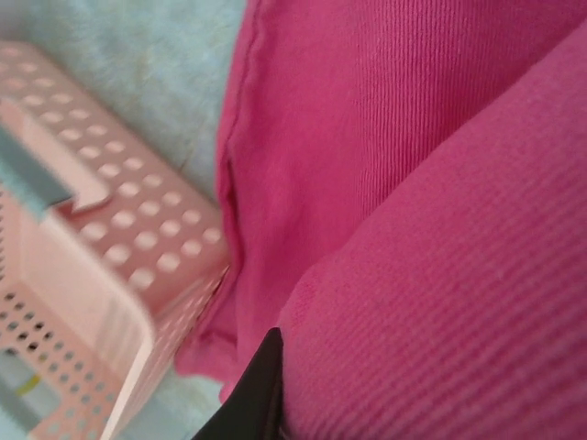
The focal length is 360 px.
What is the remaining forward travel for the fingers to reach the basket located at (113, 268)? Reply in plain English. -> The along-axis distance from the fingertips to the basket located at (113, 268) works out to 4.6 cm.
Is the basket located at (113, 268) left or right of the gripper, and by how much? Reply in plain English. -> To line the gripper up with the basket located at (113, 268), it needs to move 7.2 cm to the left.
